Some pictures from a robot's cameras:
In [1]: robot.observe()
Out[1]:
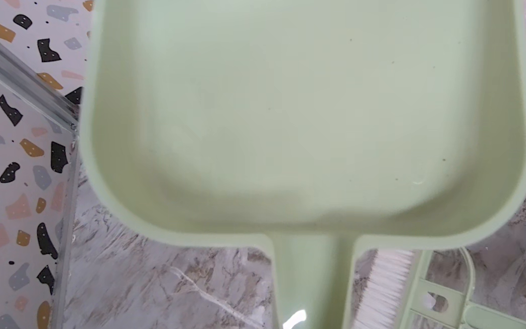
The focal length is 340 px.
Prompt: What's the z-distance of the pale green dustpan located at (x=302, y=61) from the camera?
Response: About 4.5 in.

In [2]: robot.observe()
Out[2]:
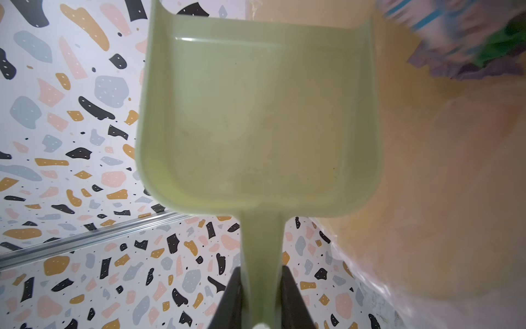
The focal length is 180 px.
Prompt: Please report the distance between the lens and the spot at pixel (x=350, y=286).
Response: I'd estimate 22.7 in.

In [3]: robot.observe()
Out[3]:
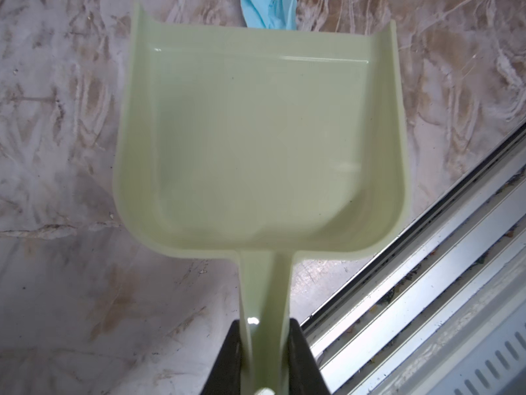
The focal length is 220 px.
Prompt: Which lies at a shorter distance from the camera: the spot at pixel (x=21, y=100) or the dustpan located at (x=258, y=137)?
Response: The dustpan located at (x=258, y=137) is closer.

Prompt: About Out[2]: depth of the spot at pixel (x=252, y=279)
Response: About 3.1 in.

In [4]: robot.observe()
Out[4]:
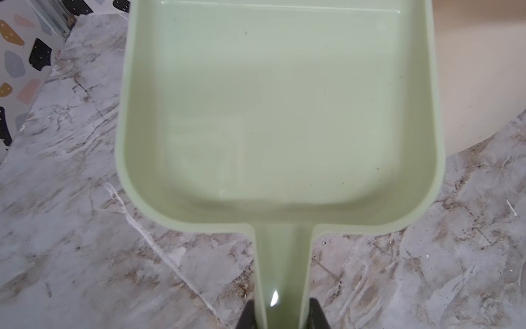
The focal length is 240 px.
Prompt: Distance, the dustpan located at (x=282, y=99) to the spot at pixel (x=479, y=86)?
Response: Approximately 5.6 in.

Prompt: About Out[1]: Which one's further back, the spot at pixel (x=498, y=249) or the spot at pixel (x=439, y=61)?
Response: That's the spot at pixel (x=498, y=249).

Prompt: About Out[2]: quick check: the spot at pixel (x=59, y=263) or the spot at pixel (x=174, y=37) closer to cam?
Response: Should be the spot at pixel (x=174, y=37).

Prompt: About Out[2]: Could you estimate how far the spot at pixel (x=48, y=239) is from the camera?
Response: It's roughly 21.5 in from the lens.

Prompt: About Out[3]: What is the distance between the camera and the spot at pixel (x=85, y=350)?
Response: That's 6.5 in.

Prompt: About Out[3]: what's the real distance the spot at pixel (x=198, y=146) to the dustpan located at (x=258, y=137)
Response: 1.2 in or so.

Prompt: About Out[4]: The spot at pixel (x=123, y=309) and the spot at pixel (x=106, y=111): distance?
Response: Straight line: 10.2 in.

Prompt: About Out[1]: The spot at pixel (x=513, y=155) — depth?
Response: 3.4 in.

